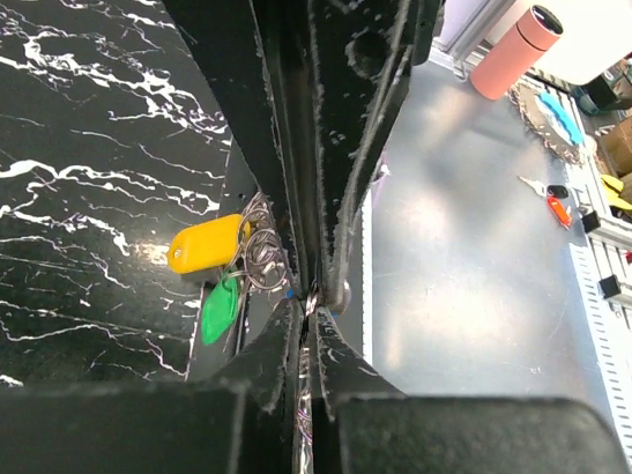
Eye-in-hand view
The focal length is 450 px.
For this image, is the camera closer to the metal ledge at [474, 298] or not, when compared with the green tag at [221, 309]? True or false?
false

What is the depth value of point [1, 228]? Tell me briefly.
The camera is separated from point [1, 228] by 358 millimetres.

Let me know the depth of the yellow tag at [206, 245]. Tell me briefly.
The yellow tag at [206, 245] appears at a camera distance of 390 millimetres.

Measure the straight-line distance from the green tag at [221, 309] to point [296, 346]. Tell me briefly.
The green tag at [221, 309] and point [296, 346] are 295 millimetres apart.

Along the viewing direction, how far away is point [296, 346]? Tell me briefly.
From the lens, point [296, 346] is about 104 millimetres away.

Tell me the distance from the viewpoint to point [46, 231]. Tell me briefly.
Point [46, 231] appears at a camera distance of 371 millimetres.

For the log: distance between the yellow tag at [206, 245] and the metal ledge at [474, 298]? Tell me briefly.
The distance from the yellow tag at [206, 245] to the metal ledge at [474, 298] is 323 millimetres.

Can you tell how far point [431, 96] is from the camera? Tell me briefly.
The camera sees point [431, 96] at a depth of 692 millimetres.

